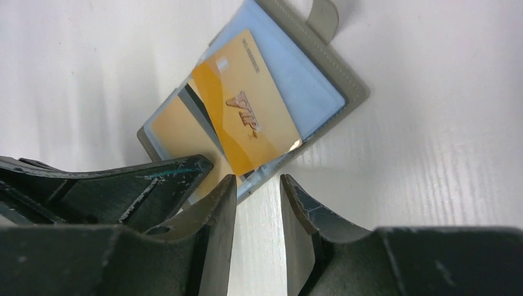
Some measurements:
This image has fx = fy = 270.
<question>So how long's the gold VIP card at (238, 94)? In m, please. Digits only.</question>
<answer>0.085</answer>
<question>How far does the gold VIP card at (238, 94) lie from the point of view of this shot? In m, please. Digits only.</question>
<answer>0.182</answer>
